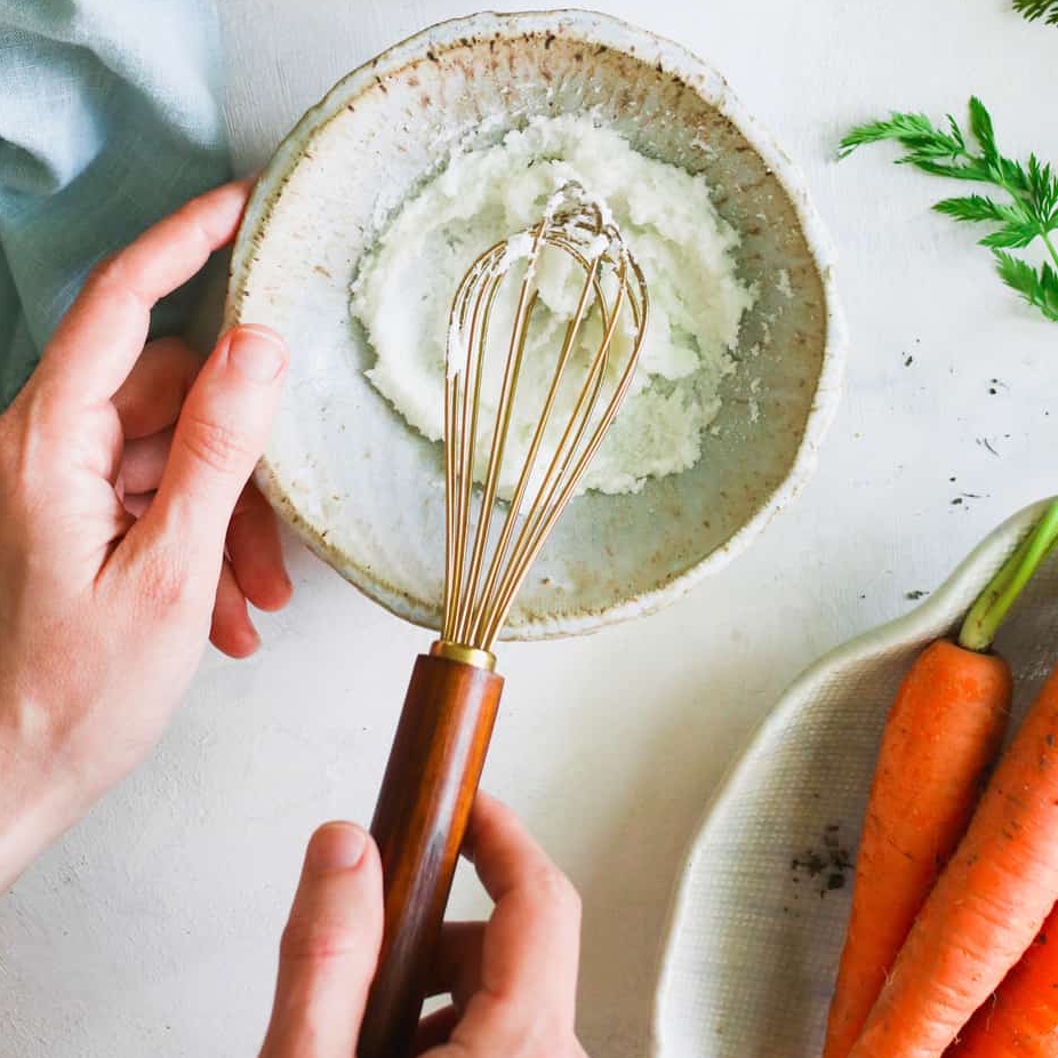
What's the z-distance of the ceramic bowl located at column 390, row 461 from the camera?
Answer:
45.9 cm.
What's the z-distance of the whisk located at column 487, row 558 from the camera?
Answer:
45.3 cm.
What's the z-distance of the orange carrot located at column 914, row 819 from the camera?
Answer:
44.3 cm.
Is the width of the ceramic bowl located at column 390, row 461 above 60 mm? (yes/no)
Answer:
Yes.
